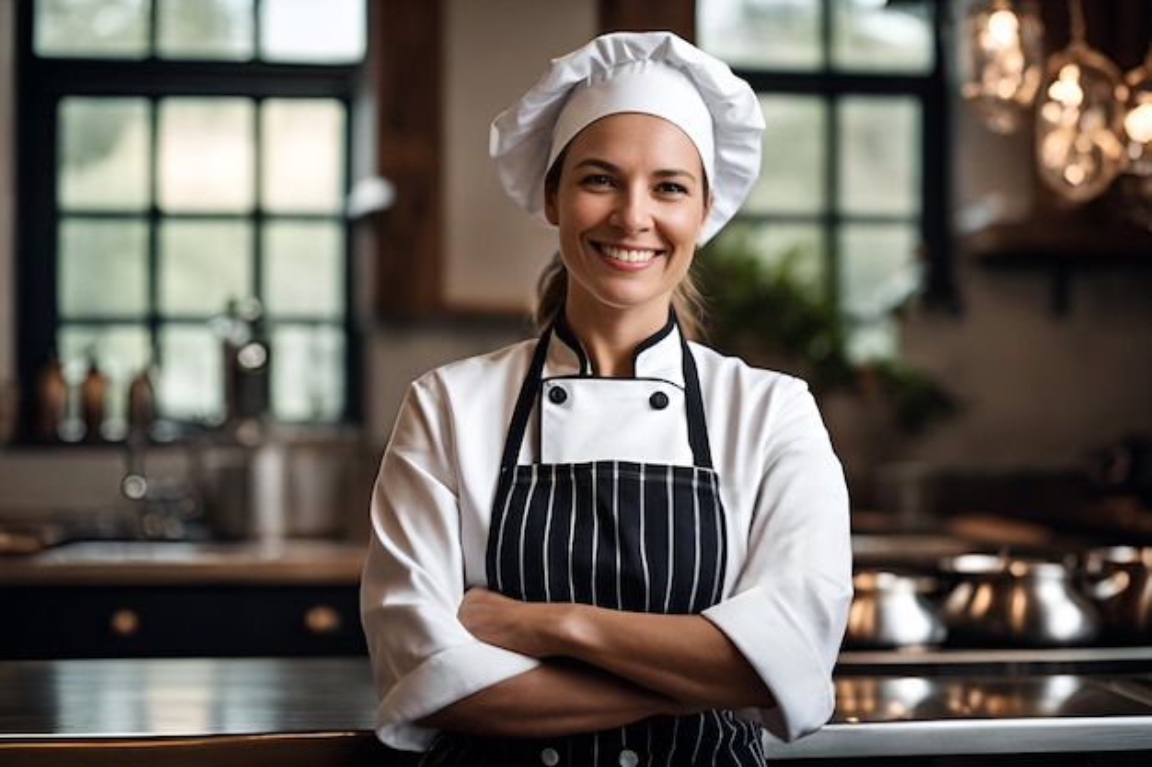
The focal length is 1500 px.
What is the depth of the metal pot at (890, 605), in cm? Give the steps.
Endpoints: (846, 630), (947, 630)
Real size ≈ 14.7 cm
Size in the image = 947 − 846 = 101 px
Depth = focal length × real size ÷ size in the image = 1500 × 14.7 ÷ 101 = 218.3 cm
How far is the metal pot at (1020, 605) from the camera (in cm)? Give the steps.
Endpoints: (940, 610), (1101, 620)
Real size ≈ 23.6 cm
Size in the image = √((1101 − 940)² + (620 − 610)²) = 161 px
Depth = focal length × real size ÷ size in the image = 1500 × 23.6 ÷ 161 = 219.9 cm
